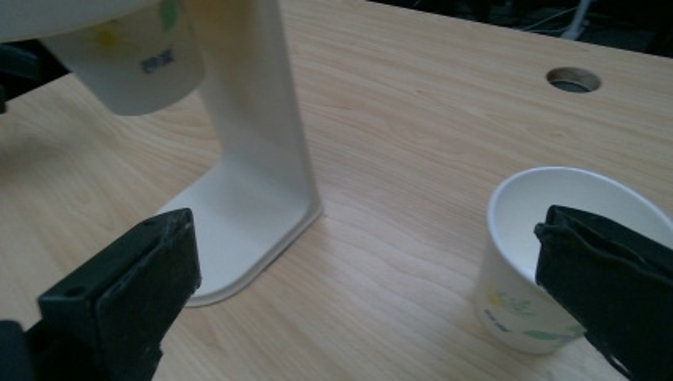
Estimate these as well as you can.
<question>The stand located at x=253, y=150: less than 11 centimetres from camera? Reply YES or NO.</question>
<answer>NO.</answer>
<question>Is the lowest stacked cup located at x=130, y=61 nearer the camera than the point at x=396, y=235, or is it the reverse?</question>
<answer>The lowest stacked cup located at x=130, y=61, I think.</answer>
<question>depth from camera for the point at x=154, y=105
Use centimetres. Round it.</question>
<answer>16 centimetres, roughly.</answer>
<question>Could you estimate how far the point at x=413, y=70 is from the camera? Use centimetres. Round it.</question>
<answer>The point at x=413, y=70 sits about 39 centimetres away.</answer>
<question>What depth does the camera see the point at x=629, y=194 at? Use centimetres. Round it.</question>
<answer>Maybe 15 centimetres.</answer>
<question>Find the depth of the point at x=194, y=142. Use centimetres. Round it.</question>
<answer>34 centimetres or so.</answer>
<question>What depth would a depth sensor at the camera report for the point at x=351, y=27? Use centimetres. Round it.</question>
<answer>It's 48 centimetres away.</answer>
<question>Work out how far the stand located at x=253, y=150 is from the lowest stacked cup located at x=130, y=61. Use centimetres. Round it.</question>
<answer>Roughly 11 centimetres.</answer>
